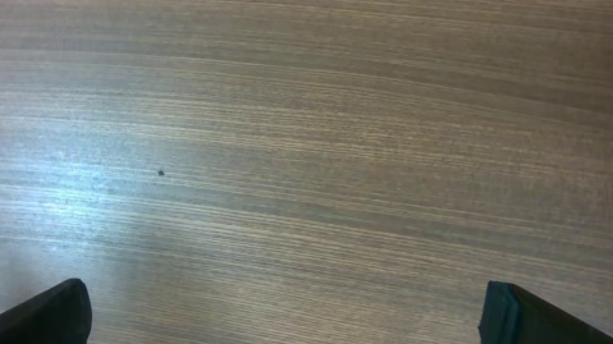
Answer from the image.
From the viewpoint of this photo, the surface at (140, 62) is 38.2cm away.
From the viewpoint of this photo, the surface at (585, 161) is 32.5cm away.
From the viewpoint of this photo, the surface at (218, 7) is 39.1cm away.
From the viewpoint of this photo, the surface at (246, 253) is 32.6cm away.
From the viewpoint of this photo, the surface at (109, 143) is 36.1cm away.
